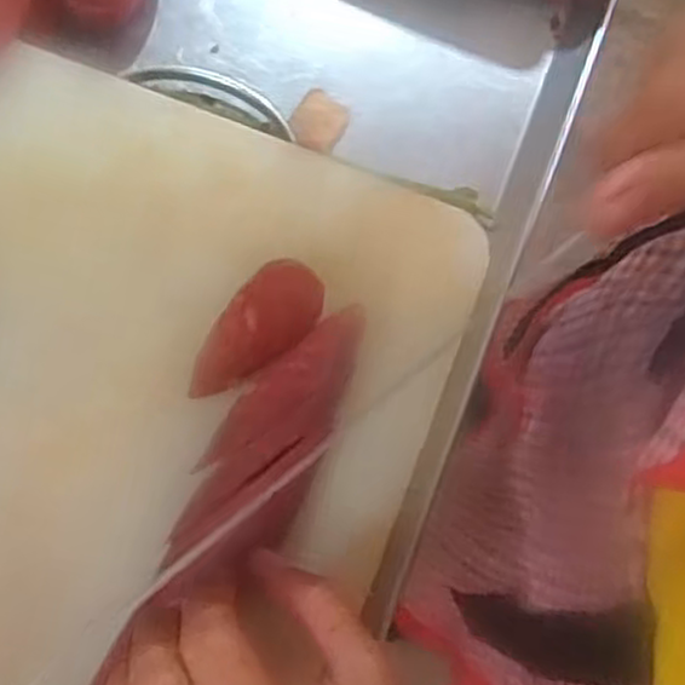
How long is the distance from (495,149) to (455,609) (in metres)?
0.302

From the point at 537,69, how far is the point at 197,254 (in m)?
0.190

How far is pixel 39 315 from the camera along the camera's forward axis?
37.6 cm

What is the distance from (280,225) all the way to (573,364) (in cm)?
14.2

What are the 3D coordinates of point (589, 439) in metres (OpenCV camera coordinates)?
(0.099, 0.040, 0.378)

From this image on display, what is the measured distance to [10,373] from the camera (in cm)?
37.1

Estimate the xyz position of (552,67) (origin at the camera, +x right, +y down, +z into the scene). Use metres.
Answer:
(0.099, -0.132, 0.439)

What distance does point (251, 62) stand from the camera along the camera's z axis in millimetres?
434

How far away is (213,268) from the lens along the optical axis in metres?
0.393

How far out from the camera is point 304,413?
34.1 cm

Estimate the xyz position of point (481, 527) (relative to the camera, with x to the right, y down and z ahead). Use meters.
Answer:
(0.074, 0.101, 0.504)

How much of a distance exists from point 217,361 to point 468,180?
0.155m

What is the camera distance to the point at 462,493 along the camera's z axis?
1.744 ft

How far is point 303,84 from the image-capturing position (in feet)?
1.409

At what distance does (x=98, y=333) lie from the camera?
38.3cm

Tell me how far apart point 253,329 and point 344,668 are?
5.24 inches

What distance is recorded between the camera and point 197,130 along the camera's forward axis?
39.5 centimetres

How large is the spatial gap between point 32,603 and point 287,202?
199 mm
